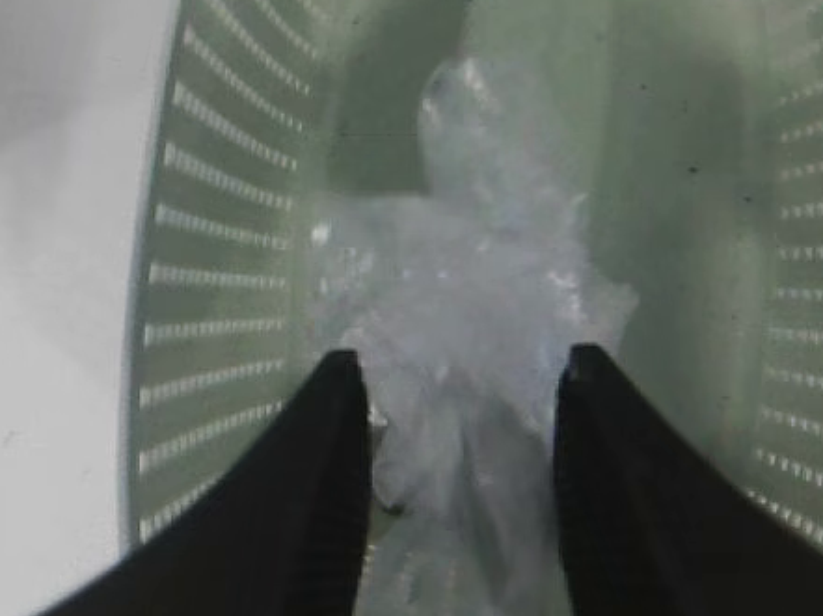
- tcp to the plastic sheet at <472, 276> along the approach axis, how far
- 4.6 inches forward.
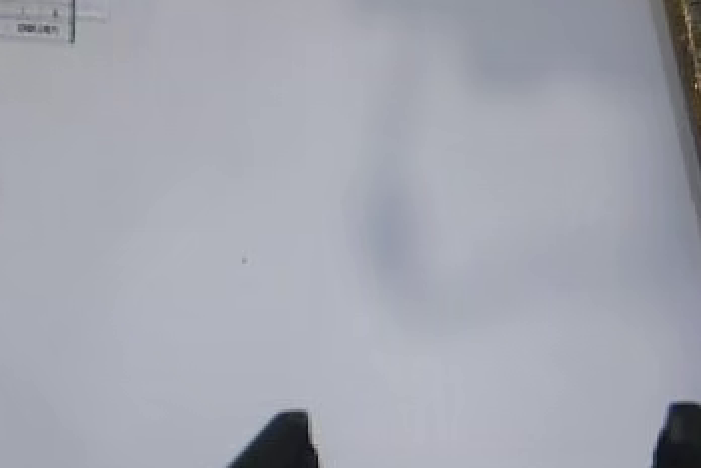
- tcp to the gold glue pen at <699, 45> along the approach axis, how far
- 6.9 inches forward.
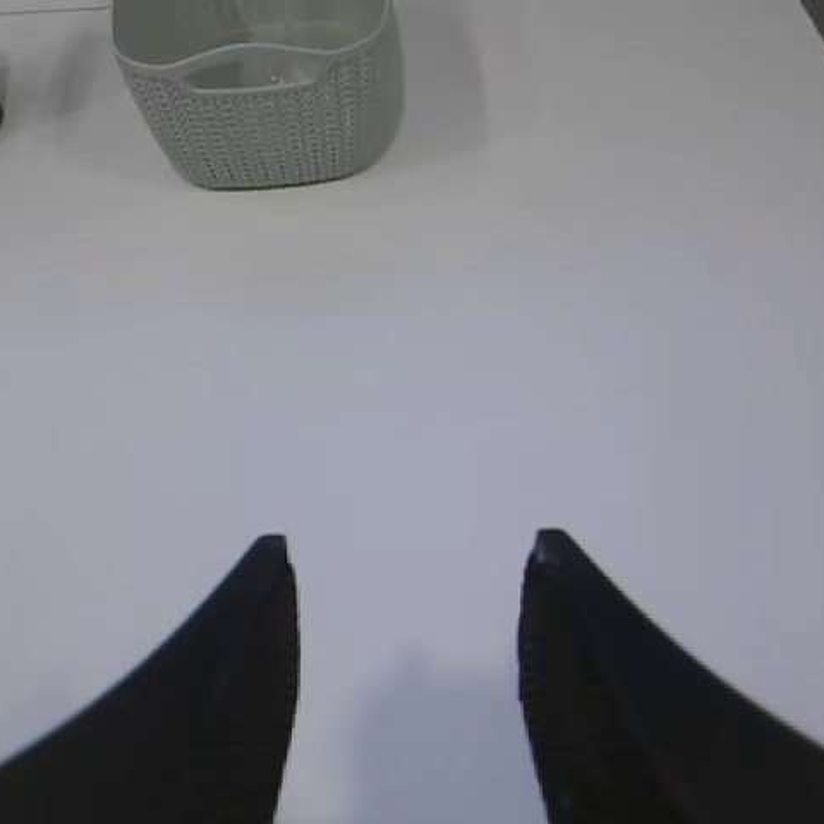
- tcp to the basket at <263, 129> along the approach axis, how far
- 15.0 inches forward.
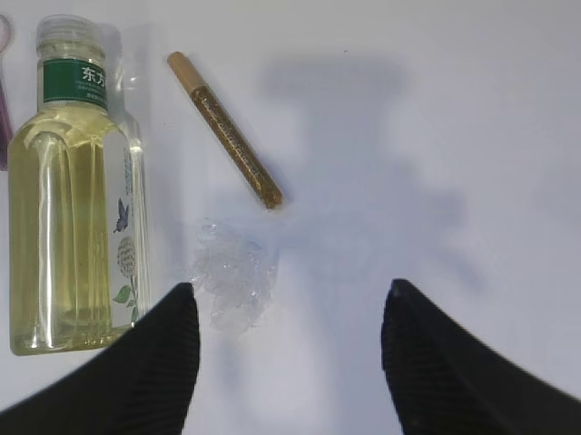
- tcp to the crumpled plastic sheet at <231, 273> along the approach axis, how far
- 5.9 inches forward.
